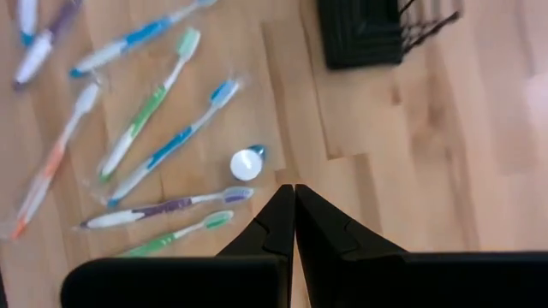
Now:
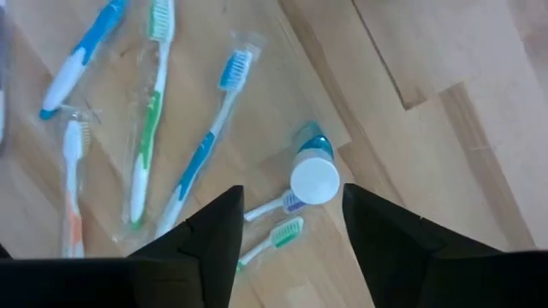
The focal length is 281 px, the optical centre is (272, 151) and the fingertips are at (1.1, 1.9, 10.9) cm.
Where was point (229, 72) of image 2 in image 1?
[219, 92]
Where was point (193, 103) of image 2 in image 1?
[187, 103]
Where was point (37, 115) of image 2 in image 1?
[67, 72]
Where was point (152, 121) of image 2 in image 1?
[153, 105]
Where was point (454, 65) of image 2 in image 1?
[366, 140]
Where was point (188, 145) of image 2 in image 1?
[171, 131]
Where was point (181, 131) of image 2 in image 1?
[169, 119]
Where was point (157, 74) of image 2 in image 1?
[169, 76]
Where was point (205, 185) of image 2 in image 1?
[170, 166]
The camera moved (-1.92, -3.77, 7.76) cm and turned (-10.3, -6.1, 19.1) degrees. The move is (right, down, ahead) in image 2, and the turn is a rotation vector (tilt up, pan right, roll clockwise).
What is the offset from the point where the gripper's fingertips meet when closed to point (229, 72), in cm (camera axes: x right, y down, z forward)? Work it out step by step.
Match in image 1: (219, 92)
Lens distortion: small
Corrected for the turn = (219, 92) rotated by (10.3, 6.1, -19.1) degrees = (222, 56)
Shift in y = 56 - 72 = -16 px
Pixels from centre = 56 - 151 = -95 px
Depth = (focal length * move down - pixels from centre * move ahead) / shift = (281 * (-3.77) - (-95) * 7.76) / (-16) = (-1059.37 - (-737.2)) / (-16) = -322.17 / (-16) = 20.1 cm
Right of the camera = (x - centre x) * depth / focal length = (229 - 272) * 20.1 / 281 = -3.1 cm
Down from the camera = (y - centre y) * depth / focal length = (72 - 151) * 20.1 / 281 = -5.7 cm
From the fingertips = (right, down, depth) - fingertips = (-3.1, -5.7, 20.1) - (1.1, 1.9, 10.9) = (-4.2, -7.6, 9.2) cm
If I closed now, would that point be between the fingertips? no
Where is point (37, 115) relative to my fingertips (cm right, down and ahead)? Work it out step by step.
Match in image 1: (67, 72)
Lens distortion: small
Corrected for the turn = (67, 72) rotated by (10.3, 6.1, -19.1) degrees = (80, 90)
Shift in x = 80 - 37 = 43 px
Pixels from centre = 80 - 272 = -192 px
Depth = (focal length * move right - pixels from centre * move ahead) / shift = (281 * (-1.92) - (-192) * 7.76) / 43 = (-539.52 - (-1489.92)) / 43 = 950.4 / 43 = 22.1 cm
Right of the camera ~ -18.8 cm
Down from the camera ~ -2.8 cm
From the fingertips = (right, down, depth) - fingertips = (-18.8, -2.8, 22.1) - (1.1, 1.9, 10.9) = (-19.9, -4.7, 11.2) cm
If I closed now, would that point be between the fingertips? no
